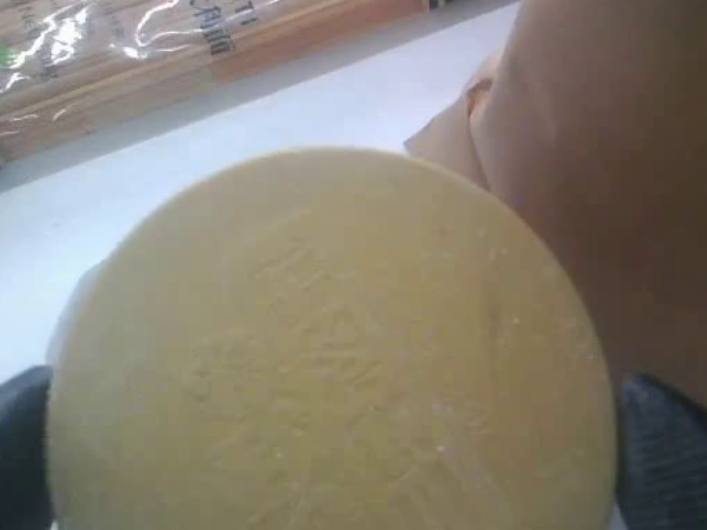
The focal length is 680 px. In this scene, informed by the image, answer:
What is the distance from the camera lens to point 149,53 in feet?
0.92

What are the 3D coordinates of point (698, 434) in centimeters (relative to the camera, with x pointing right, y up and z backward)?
(4.8, -2.4, -9.8)

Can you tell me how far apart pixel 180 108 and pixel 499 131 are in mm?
146

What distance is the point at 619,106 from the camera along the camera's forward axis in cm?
14.3

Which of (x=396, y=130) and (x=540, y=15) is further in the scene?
(x=396, y=130)

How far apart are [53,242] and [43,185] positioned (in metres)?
0.02

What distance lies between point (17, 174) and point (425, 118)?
0.556 feet

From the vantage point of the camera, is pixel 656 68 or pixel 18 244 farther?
pixel 18 244

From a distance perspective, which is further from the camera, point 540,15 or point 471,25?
point 471,25

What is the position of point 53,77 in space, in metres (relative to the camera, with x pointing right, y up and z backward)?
(-0.117, 0.073, -0.263)

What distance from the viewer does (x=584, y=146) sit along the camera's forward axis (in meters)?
0.16

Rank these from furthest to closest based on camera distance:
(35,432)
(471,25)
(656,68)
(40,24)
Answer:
1. (471,25)
2. (40,24)
3. (656,68)
4. (35,432)

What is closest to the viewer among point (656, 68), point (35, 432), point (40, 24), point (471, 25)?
point (35, 432)

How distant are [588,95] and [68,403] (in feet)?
0.39

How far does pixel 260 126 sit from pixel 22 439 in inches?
7.89

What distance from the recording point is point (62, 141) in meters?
0.27

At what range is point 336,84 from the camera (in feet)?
0.96

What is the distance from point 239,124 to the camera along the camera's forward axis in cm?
28.3

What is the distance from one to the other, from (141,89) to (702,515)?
25.1 cm

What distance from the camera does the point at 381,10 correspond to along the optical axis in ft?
0.99

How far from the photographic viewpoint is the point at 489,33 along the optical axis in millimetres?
309

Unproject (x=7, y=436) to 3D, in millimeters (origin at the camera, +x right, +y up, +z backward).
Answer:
(-49, -25, -98)

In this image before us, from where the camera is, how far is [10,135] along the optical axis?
262 mm
